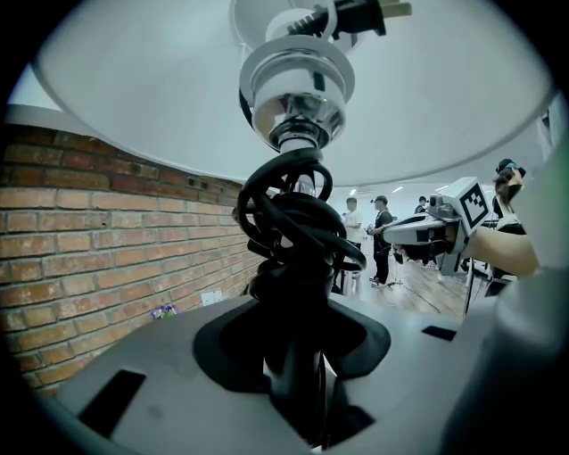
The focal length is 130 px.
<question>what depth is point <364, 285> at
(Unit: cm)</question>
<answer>Around 215.4 cm</answer>
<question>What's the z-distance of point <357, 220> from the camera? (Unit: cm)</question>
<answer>Around 266.0 cm</answer>
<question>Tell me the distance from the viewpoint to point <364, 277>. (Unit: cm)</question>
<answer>Around 247.9 cm</answer>
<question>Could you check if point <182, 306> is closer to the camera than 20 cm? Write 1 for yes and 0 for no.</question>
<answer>0</answer>
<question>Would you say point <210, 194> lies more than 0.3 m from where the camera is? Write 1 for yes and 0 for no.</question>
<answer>1</answer>
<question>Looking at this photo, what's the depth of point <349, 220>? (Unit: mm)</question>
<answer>Around 2746 mm</answer>
